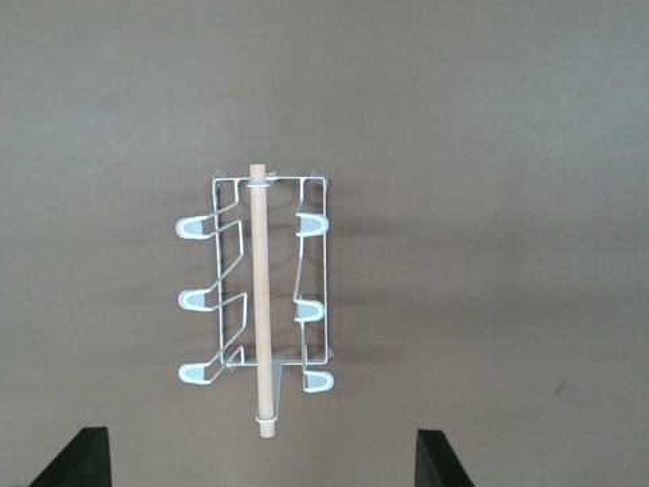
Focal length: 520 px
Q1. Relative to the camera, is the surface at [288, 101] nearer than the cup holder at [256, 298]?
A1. No.

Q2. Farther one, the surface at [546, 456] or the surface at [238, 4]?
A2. The surface at [546, 456].

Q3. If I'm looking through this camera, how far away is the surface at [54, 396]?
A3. 64.3 centimetres.

